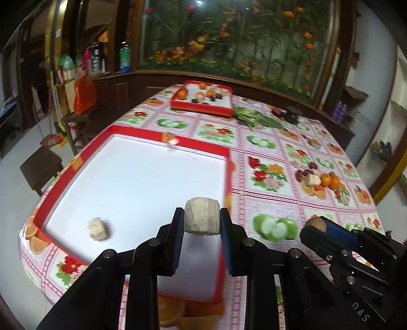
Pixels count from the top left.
Operator: What is the distance between the camera and the fruit-and-flower oilcloth at (270, 142) (inches)? Answer in JSON.
Robot: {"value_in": 13.6}
Operator: Please verify whether the lens is less than 5.4 in from the white floor at (142, 182). Answer in JSON.
Robot: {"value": false}
Operator: How far off is the spot at (316, 108) from whoever took this picture (inches)? Answer in JSON.
Robot: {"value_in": 39.4}
Operator: The spot at (108, 212) or the spot at (117, 180), farther from camera? Answer in JSON.
Robot: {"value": "spot at (117, 180)"}
Operator: Camera-to-spot at (164, 111) range (inches)? Answer in JSON.
Robot: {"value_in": 15.3}
Operator: Which of the two, the spot at (95, 117) or the spot at (254, 210), is further from the camera? Answer in JSON.
Robot: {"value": "spot at (95, 117)"}
